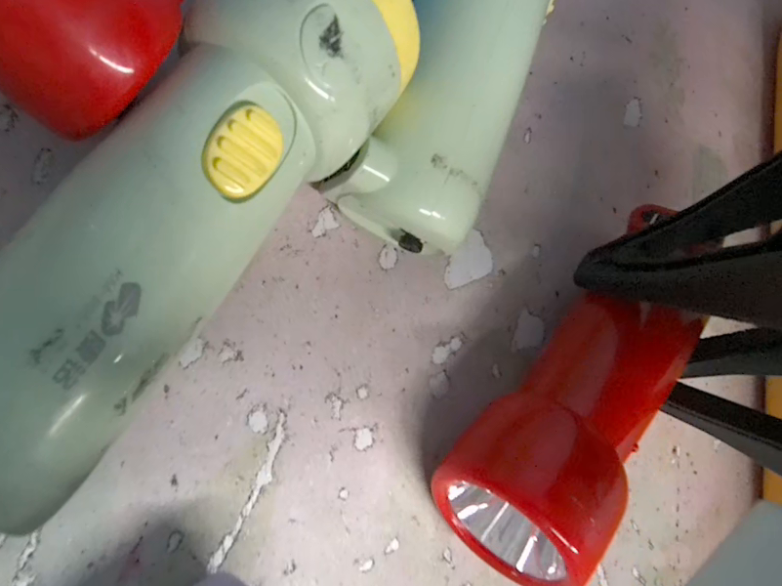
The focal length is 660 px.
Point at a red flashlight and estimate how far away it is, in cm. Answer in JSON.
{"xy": [533, 477], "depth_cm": 17.2}
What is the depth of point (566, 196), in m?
0.23
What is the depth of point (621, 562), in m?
0.24
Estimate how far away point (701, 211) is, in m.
0.17
